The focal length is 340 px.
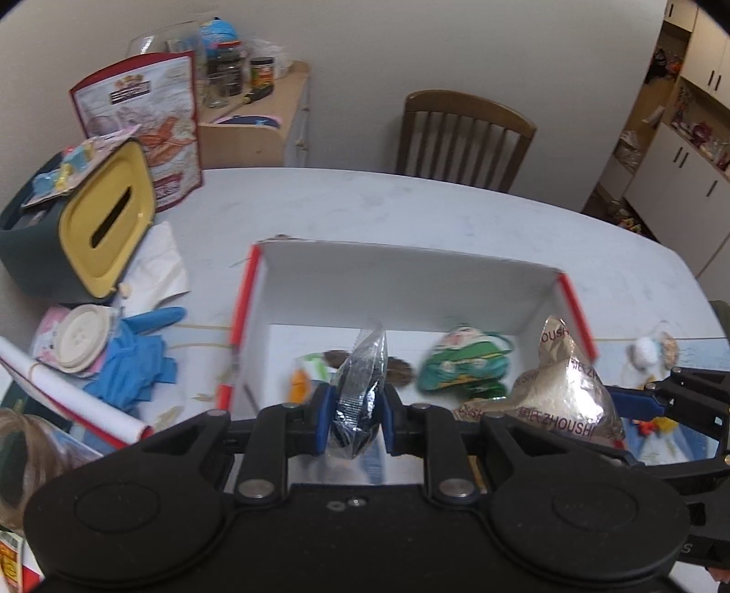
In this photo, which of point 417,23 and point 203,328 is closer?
point 203,328

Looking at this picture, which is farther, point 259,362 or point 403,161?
point 403,161

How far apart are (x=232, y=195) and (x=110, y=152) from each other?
0.22 m

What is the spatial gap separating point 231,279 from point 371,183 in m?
0.27

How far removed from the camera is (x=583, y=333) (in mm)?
241

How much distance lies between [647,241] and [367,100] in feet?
3.02

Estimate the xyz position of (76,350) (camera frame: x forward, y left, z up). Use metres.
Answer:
(0.256, 0.286, -0.039)

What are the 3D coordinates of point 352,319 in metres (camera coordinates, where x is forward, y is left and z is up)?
(0.331, 0.006, -0.008)

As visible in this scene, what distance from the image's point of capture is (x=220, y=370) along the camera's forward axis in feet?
0.98

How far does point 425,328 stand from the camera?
0.34 metres

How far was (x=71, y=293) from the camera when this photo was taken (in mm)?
266

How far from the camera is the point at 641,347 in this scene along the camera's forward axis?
340 millimetres

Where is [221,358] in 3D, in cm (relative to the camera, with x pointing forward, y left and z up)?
(30.7, 13.2, -4.5)

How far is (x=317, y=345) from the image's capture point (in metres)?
0.33

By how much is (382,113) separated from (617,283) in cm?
89.8

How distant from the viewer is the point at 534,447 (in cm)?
7.8

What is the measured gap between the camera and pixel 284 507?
0.06 meters

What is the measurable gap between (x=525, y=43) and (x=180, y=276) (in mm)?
1199

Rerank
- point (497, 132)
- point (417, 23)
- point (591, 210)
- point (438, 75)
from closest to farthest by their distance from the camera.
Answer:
point (417, 23) < point (438, 75) < point (497, 132) < point (591, 210)

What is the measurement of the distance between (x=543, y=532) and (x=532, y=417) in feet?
0.42

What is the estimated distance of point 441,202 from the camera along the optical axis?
500 mm

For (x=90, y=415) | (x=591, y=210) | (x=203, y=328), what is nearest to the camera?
(x=90, y=415)

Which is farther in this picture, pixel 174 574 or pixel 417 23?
pixel 417 23
